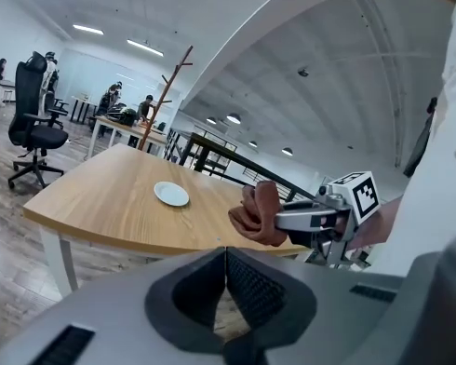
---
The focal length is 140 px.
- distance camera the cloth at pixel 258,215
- 0.18 metres
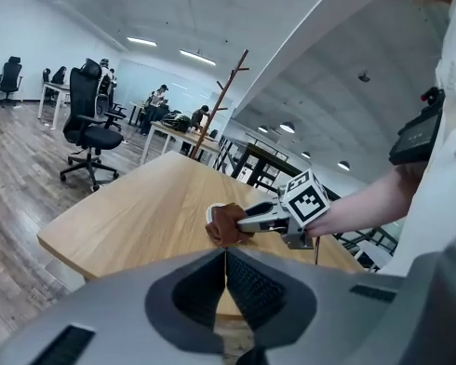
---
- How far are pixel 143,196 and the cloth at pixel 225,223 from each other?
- 0.22 metres
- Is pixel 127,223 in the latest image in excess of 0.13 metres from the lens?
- yes
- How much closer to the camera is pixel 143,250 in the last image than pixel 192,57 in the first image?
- 2.67 metres
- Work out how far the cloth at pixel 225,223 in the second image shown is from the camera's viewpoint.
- 0.29 metres
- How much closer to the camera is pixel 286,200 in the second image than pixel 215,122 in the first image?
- 5.03 metres
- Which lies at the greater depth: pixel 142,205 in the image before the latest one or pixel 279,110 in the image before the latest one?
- pixel 279,110 in the image before the latest one
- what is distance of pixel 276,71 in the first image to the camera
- 2.65 metres
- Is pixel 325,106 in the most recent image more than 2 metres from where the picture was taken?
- yes
